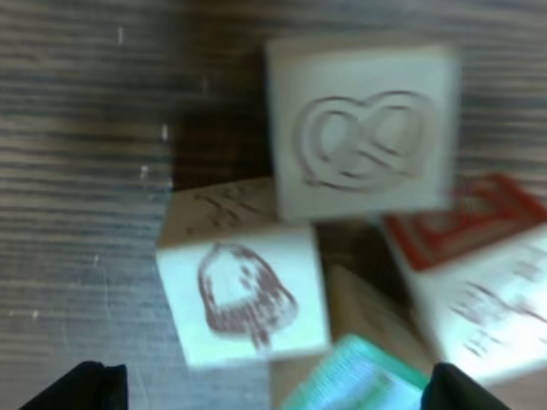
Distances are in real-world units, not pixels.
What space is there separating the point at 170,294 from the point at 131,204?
0.03 metres

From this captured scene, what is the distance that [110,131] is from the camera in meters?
0.12

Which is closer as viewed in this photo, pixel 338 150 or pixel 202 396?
pixel 338 150

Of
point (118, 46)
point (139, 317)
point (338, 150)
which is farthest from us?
point (139, 317)

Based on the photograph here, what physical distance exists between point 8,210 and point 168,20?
0.06m

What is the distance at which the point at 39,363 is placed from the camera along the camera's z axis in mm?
142

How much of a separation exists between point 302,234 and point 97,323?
7.1 centimetres

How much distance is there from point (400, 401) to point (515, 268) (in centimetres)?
3.7

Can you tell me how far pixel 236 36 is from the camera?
112 mm

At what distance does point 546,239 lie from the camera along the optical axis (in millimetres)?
100

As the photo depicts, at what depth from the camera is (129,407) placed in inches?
5.88

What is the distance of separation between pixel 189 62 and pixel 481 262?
7.2cm

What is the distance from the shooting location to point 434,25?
0.369ft

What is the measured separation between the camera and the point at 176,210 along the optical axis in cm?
11.2

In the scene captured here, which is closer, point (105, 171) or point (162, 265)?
point (162, 265)

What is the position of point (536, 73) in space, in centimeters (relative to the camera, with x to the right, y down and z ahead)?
(5.8, -2.9, 11.8)

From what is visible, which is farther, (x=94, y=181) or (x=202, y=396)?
(x=202, y=396)

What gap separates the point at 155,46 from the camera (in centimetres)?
11.1

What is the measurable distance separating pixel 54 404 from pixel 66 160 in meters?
0.06

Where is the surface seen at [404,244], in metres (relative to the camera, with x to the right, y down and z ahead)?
(0.028, 0.008, 0.112)

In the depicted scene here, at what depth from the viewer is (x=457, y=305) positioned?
0.10 meters

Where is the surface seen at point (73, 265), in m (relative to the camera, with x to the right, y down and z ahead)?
(-0.051, 0.015, 0.131)

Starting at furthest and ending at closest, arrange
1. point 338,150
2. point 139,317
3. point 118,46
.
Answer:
1. point 139,317
2. point 118,46
3. point 338,150
